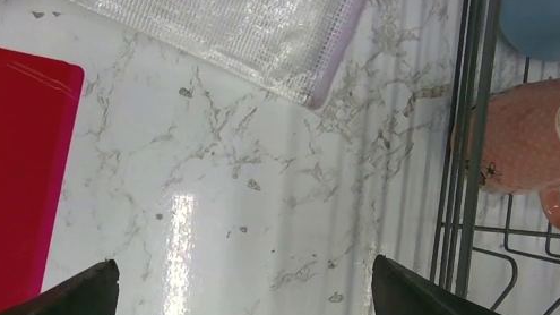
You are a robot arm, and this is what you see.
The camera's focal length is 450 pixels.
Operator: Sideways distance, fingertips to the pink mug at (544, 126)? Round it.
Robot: right: 15 centimeters
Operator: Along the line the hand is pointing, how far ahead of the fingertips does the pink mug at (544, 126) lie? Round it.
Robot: ~9 centimeters
